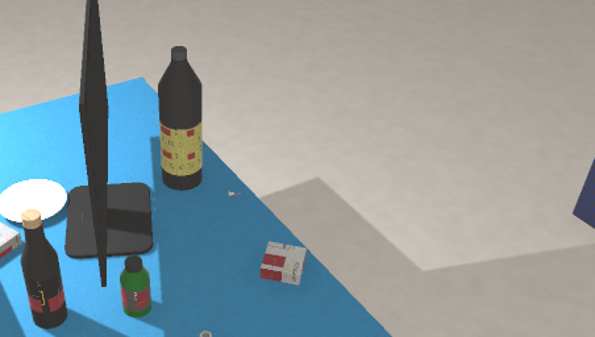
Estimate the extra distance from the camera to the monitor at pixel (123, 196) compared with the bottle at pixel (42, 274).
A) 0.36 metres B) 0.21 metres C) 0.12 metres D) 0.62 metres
A) 0.36 metres
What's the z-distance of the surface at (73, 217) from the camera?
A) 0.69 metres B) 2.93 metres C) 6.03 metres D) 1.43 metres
D) 1.43 metres
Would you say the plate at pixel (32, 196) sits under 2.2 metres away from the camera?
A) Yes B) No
A) Yes
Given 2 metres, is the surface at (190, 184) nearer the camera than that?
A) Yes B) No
A) Yes
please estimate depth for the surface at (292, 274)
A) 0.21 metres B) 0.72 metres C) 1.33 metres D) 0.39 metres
C) 1.33 metres
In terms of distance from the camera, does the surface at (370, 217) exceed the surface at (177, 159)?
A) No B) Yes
B) Yes
